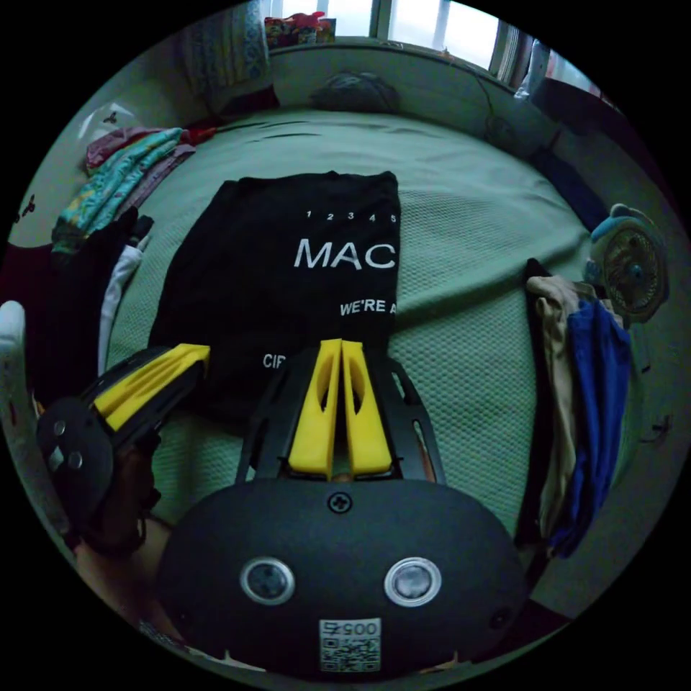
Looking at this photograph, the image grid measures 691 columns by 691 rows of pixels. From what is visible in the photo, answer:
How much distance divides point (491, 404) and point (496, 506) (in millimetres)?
114

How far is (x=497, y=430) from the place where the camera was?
0.164m

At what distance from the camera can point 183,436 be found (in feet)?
0.513

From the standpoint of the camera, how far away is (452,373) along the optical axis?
0.593ft

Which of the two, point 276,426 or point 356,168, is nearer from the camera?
point 276,426

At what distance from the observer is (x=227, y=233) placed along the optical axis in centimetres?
19.4

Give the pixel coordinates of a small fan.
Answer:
(629, 265)

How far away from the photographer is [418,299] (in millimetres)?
189

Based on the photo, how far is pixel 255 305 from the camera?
182 mm

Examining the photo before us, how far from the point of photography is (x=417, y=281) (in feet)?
0.672

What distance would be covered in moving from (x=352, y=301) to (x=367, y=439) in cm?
13.7

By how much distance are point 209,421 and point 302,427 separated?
0.154 m

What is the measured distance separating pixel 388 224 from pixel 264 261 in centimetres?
14.5

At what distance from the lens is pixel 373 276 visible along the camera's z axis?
0.186 metres

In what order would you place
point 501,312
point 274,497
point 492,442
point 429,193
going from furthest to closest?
point 429,193 → point 501,312 → point 492,442 → point 274,497

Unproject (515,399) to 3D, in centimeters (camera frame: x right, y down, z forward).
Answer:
(18.2, 5.1, 17.0)

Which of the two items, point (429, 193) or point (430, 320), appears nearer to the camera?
point (430, 320)

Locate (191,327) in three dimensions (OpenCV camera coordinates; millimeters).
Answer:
(-163, -25, 175)
